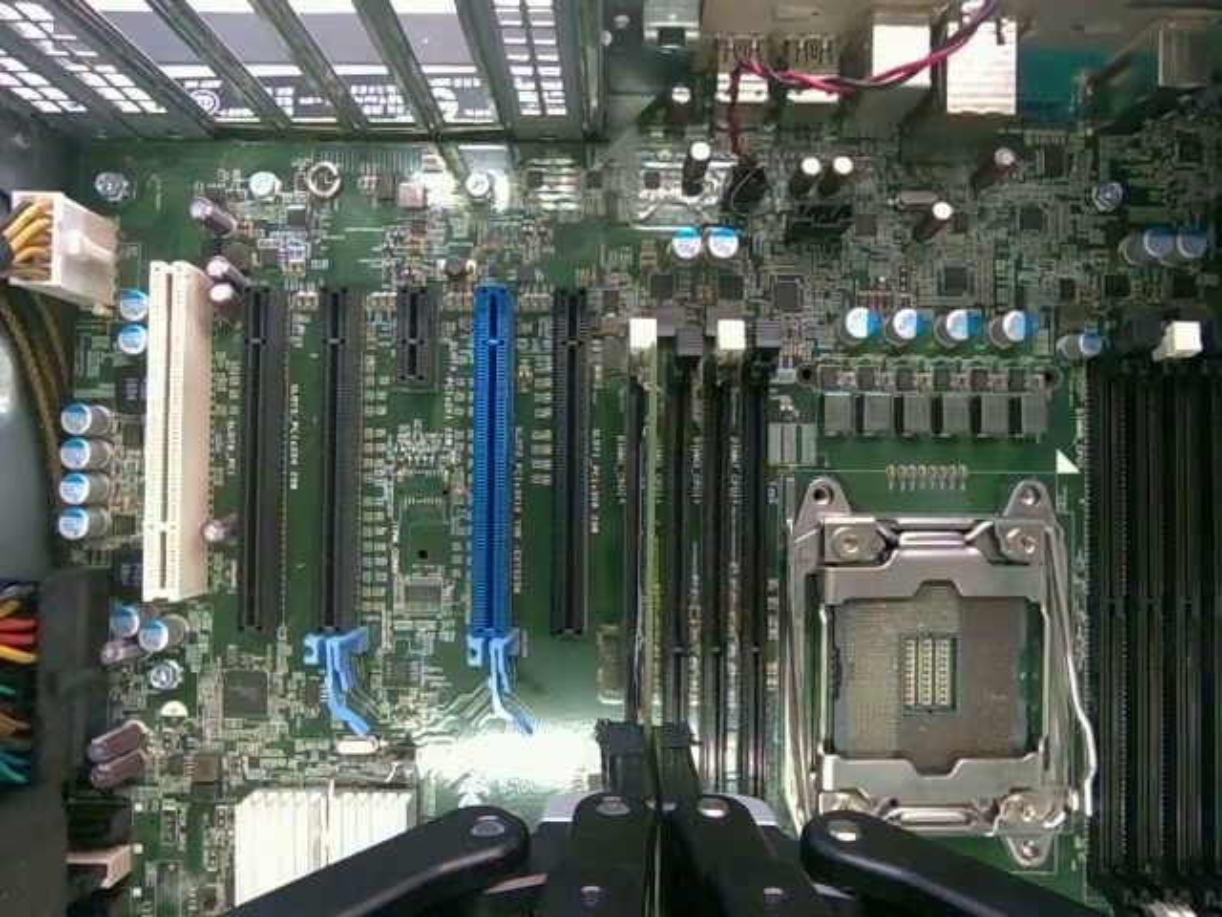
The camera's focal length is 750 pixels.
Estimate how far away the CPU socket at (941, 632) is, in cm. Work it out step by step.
Actual size ≈ 8.3 cm
Endpoints: (938, 832), (943, 517)
Apparent size = √((943 - 938)² + (832 - 517)²) = 315 px
Distance from the camera = focal length · actual size / apparent size = 750 · 8.3 / 315 = 19.8 cm
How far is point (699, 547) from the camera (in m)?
0.201
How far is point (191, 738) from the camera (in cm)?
20.1
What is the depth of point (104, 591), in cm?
19.6
